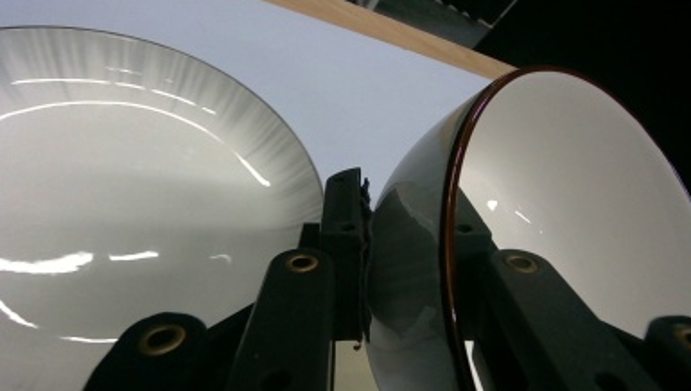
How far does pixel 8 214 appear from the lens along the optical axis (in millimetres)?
157

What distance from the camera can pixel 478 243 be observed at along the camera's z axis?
79 millimetres

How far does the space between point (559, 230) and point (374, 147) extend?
0.517 feet

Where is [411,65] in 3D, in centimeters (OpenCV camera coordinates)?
(7.1, -13.8, 41.1)

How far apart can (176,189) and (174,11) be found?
154mm

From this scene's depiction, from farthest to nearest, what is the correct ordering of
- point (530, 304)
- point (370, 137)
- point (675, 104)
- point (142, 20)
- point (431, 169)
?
point (675, 104)
point (370, 137)
point (142, 20)
point (431, 169)
point (530, 304)

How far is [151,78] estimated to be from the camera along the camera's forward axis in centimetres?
21.1

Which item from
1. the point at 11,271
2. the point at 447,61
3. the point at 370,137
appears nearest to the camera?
the point at 11,271

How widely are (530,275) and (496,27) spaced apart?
1.593 meters

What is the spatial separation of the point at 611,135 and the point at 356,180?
116 millimetres

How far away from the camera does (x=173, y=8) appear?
0.908 ft

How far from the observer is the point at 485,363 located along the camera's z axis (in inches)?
2.83

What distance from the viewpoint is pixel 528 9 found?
4.293 ft

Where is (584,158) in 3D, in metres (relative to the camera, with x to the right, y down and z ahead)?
(0.102, -0.016, 0.164)

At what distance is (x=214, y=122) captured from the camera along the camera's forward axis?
22.4cm

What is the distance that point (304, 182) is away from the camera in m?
0.215

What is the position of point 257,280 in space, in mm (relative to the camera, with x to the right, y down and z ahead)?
(-42, 41, 189)

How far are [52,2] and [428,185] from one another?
0.262 metres

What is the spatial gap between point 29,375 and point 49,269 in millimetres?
41

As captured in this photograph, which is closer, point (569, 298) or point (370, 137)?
point (569, 298)

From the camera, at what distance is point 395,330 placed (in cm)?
8.2

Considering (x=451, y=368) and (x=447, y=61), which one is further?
(x=447, y=61)

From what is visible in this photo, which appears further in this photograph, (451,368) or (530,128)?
(530,128)
